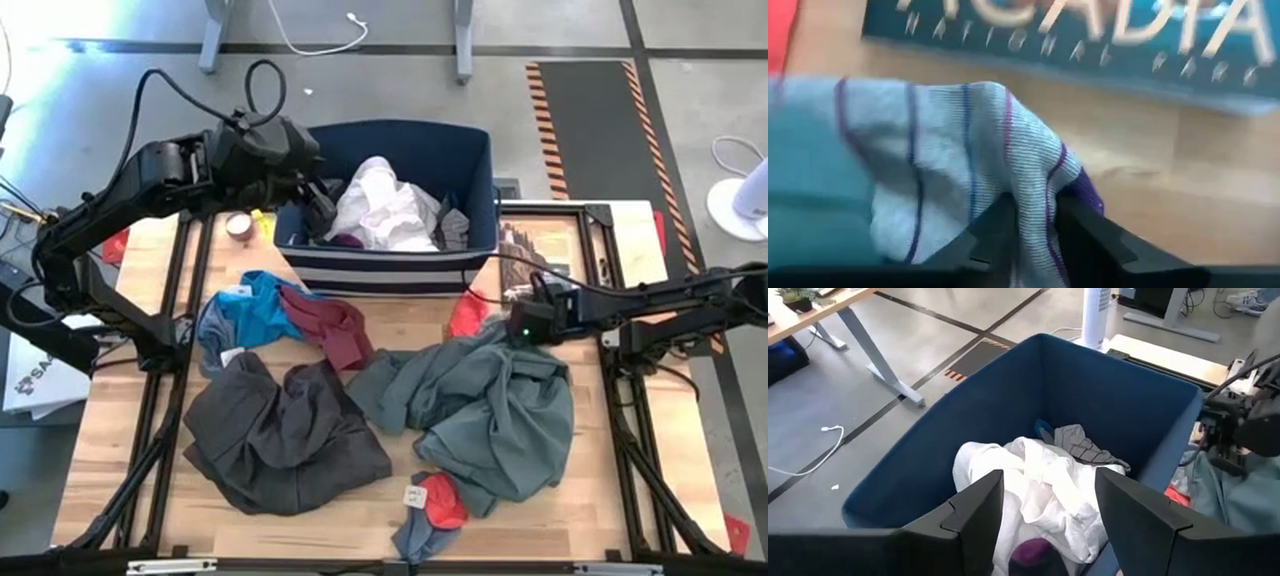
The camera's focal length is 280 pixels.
The planar move that aligns the end effector with the grey striped sock at (966, 164) is 26 mm left and 17 mm up.
